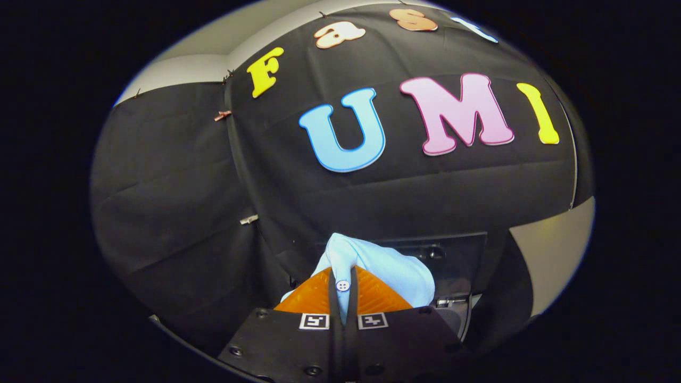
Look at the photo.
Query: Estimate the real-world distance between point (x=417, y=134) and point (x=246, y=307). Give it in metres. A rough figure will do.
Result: about 1.32 m
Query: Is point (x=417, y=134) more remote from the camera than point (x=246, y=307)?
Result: no
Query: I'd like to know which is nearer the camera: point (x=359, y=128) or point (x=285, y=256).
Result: point (x=359, y=128)
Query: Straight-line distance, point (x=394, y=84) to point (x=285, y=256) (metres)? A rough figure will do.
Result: about 1.15 m
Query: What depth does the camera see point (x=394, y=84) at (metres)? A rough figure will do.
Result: about 0.46 m
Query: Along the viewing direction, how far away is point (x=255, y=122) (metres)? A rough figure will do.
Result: about 0.75 m
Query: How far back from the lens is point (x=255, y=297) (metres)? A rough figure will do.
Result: about 0.79 m
